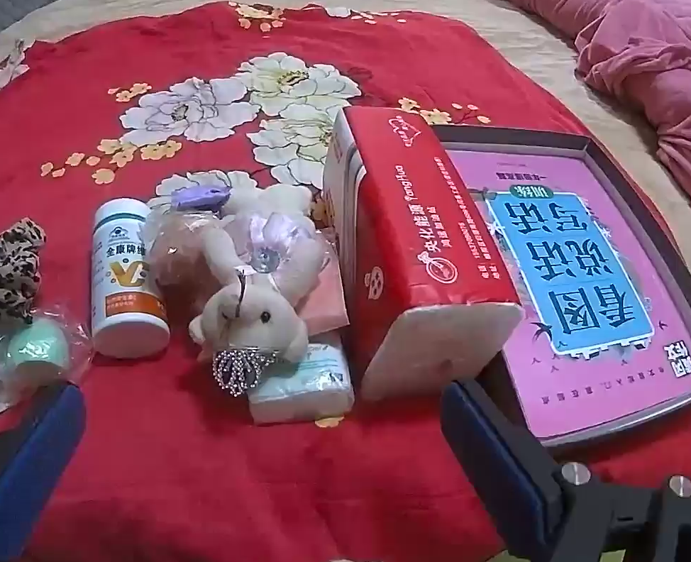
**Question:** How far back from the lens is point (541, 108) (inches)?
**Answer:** 20.1 inches

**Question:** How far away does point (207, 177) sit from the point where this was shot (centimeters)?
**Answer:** 35.7 centimeters

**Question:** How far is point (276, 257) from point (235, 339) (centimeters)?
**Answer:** 5.2 centimeters

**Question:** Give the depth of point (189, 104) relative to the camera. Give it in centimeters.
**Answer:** 45.1 centimeters

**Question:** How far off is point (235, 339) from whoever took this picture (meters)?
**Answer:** 0.199 meters

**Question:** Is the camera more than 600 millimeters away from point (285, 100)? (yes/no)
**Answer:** No

